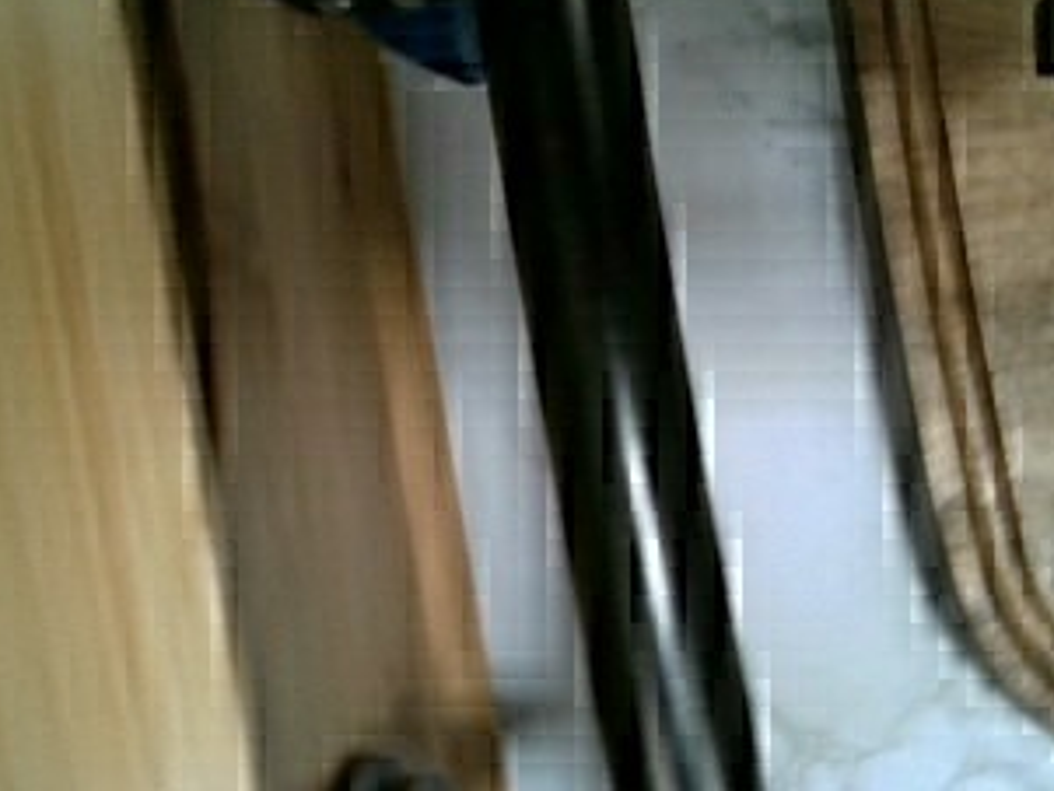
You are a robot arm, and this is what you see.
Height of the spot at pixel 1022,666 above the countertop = 1.7 centimetres
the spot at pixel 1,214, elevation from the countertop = 12.6 centimetres
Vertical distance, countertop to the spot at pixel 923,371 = 1.5 centimetres
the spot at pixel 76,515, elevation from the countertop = 12.6 centimetres
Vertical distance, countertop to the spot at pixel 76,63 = 12.5 centimetres
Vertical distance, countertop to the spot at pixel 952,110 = 1.5 centimetres
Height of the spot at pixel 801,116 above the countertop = 0.0 centimetres
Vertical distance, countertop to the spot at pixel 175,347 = 12.5 centimetres
